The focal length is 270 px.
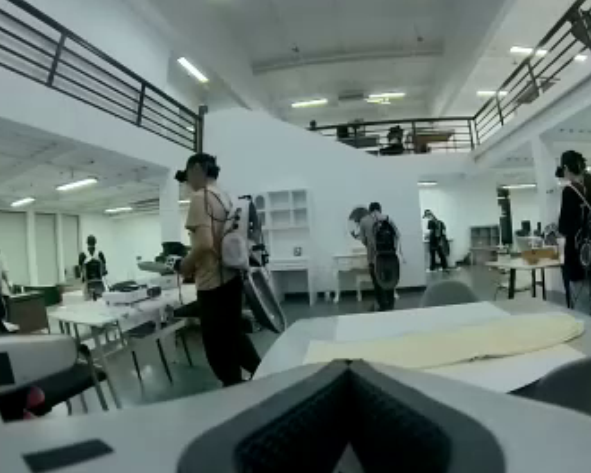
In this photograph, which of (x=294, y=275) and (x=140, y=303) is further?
(x=294, y=275)

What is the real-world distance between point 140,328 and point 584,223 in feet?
11.188

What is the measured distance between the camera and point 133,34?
375.8 centimetres

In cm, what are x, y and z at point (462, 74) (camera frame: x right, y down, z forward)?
(409.8, -416.9, 537.3)

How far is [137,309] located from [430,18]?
25.008ft

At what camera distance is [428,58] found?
20.192ft

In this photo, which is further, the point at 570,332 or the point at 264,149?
the point at 264,149

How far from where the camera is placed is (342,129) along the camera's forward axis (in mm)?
6637

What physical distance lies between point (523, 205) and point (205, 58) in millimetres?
9167

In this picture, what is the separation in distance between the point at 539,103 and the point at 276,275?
16.044 ft

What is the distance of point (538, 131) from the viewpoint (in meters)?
2.809

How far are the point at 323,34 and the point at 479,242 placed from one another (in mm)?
6778

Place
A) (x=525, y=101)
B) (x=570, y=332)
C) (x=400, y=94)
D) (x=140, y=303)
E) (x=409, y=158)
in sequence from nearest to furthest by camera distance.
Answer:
1. (x=570, y=332)
2. (x=140, y=303)
3. (x=525, y=101)
4. (x=409, y=158)
5. (x=400, y=94)

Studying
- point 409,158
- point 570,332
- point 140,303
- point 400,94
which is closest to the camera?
point 570,332

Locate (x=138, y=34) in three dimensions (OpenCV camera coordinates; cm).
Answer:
(-288.5, -342.5, 388.1)

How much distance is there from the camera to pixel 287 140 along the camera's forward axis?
4837mm

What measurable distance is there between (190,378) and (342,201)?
3486mm

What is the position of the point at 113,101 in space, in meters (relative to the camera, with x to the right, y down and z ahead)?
(-2.681, -1.882, 3.420)

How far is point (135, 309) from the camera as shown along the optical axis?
164.1 cm

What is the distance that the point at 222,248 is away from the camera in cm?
170.1

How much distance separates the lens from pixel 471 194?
5.928 metres

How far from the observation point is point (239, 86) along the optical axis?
708.0 centimetres

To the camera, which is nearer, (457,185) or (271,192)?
(271,192)
